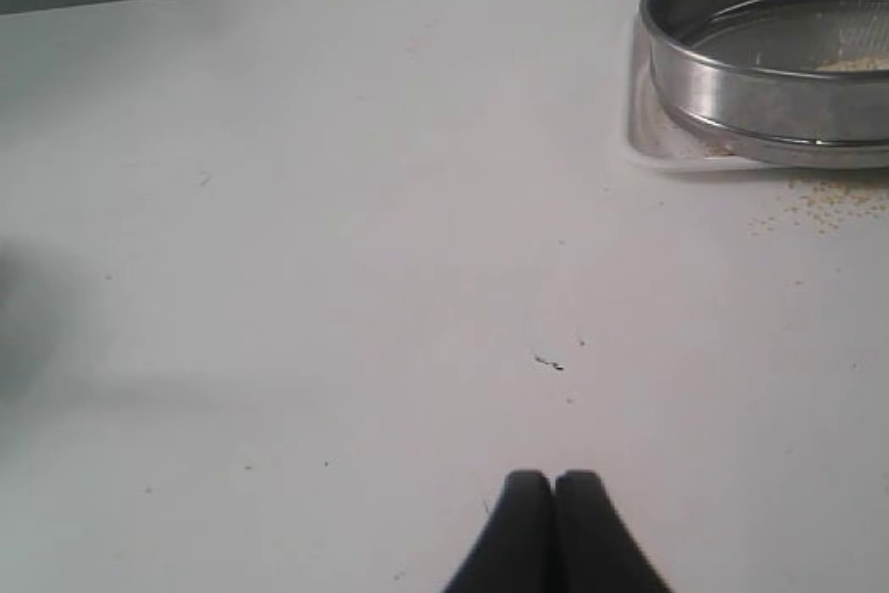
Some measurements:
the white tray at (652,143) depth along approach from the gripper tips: 13 inches.
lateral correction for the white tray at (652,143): Right.
